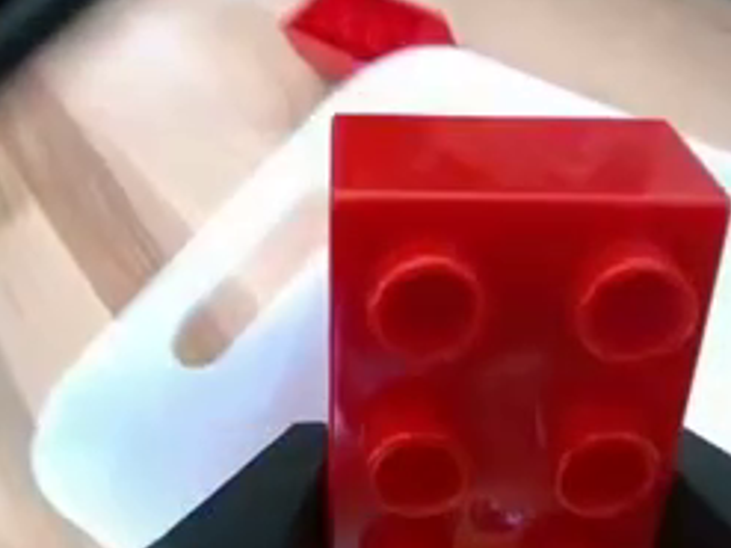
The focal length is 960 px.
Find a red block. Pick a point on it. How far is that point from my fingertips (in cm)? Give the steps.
Where the fingertips would meet: pixel (459, 461), depth ≈ 10.9 cm
Red block: pixel (522, 353), depth ≈ 8.0 cm
Forward = object depth - fingertip depth = 8.0 - 10.9 = -2.9 cm
Right of the fingertips ≈ 0.2 cm
Down from the fingertips ≈ -1.4 cm
Total distance = √(forward² + right² + down²) = √((-2.9)² + 0.2² + (-1.4)²) = 3.2 cm
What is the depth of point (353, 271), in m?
0.077
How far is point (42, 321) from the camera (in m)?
0.374
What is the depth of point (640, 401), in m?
0.082
